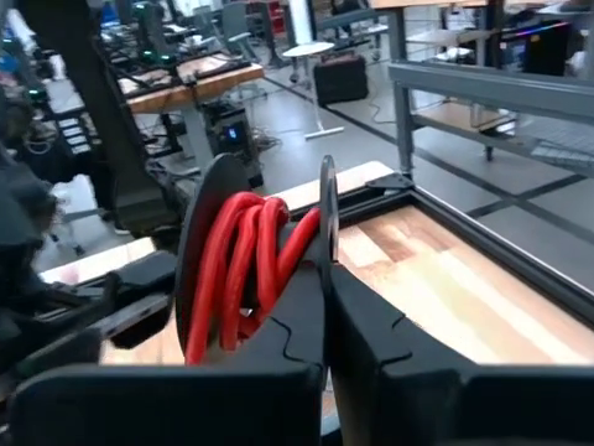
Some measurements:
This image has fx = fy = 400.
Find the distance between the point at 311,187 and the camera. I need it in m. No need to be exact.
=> 0.8 m.
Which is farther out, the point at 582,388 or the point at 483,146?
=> The point at 483,146.
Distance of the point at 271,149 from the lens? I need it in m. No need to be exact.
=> 3.3 m.
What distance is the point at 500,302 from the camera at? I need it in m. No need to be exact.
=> 0.4 m.
